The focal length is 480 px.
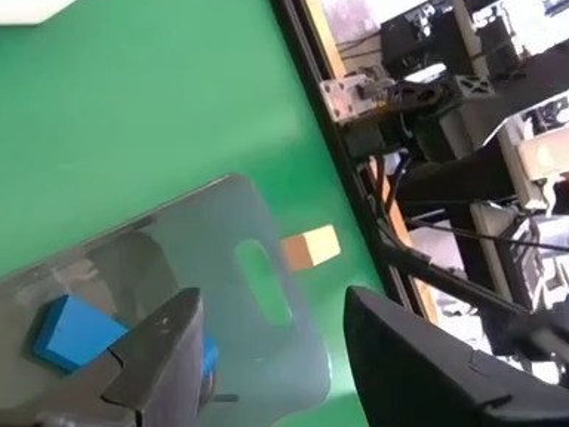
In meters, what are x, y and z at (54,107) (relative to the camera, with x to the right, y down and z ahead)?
(-0.133, -0.061, 0.264)

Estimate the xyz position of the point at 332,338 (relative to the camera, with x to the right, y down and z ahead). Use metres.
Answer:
(0.045, 0.121, 0.467)

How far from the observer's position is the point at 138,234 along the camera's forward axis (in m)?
0.289

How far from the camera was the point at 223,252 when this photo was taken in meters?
0.286

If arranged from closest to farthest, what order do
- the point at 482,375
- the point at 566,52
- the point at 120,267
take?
the point at 482,375
the point at 120,267
the point at 566,52

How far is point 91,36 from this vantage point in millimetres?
306

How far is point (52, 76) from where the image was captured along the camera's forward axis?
270 mm

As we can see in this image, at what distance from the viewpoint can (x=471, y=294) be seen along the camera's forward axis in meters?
0.563

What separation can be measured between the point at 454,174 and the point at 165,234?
0.785 m

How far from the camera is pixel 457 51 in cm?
96.8

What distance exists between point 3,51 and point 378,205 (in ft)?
1.509

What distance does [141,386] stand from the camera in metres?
0.060

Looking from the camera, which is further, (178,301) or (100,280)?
(100,280)

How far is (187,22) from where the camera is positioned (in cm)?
40.8

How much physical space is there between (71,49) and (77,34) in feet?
0.046

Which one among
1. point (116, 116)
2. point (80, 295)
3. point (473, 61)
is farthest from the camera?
point (473, 61)

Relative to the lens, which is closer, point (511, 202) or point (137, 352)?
point (137, 352)

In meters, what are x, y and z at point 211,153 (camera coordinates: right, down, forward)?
(-0.060, -0.048, 0.385)

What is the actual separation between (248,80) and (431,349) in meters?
0.424

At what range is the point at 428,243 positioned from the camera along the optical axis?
0.979 metres

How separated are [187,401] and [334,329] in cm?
40.7

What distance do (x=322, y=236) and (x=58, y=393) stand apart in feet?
1.265

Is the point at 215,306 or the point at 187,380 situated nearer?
the point at 187,380
